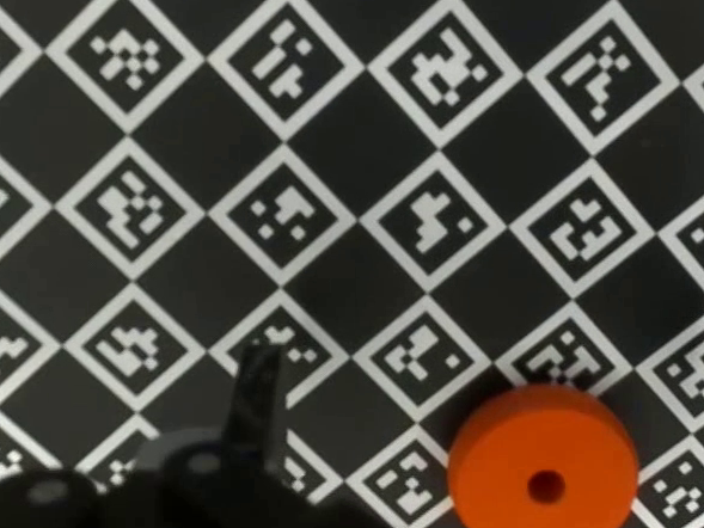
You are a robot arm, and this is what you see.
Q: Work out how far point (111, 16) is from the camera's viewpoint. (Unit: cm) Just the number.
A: 15.1
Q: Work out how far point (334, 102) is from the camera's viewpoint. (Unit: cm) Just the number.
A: 15.6
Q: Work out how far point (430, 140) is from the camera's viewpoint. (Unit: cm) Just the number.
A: 15.9
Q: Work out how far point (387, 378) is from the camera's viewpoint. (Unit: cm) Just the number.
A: 17.4
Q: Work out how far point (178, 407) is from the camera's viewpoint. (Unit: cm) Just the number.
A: 17.6
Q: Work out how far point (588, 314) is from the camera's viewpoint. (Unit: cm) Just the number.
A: 17.0
